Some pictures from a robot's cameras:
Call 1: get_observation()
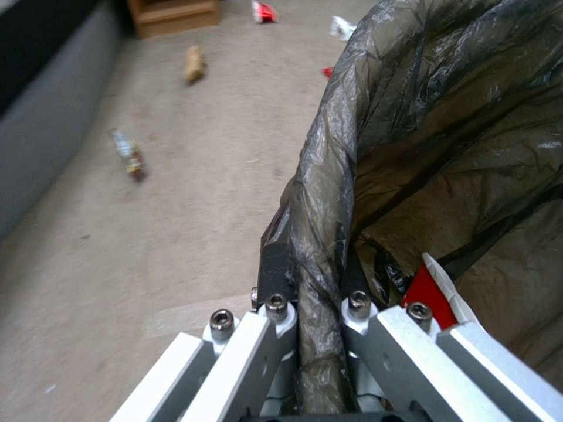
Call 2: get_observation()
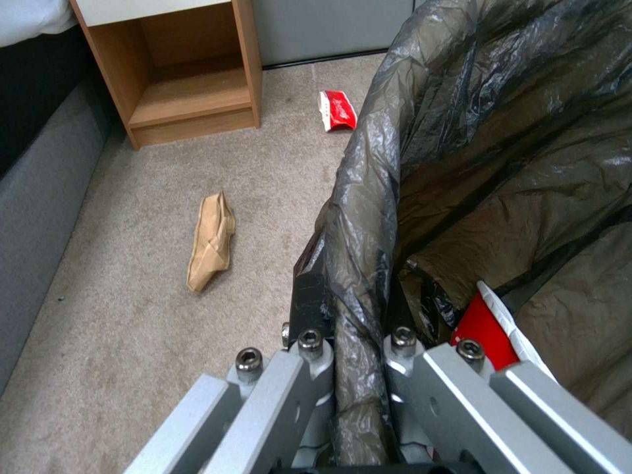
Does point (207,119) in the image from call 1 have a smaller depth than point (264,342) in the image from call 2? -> No.
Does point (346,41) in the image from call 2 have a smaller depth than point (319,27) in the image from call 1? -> Yes.
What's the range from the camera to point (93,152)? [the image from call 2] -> 30.1 inches.
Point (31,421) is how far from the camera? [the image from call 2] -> 18.2 inches.
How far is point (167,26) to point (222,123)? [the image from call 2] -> 11.1 inches.
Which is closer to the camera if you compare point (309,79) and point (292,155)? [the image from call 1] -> Point (292,155).
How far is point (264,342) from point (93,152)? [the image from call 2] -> 23.0 inches.
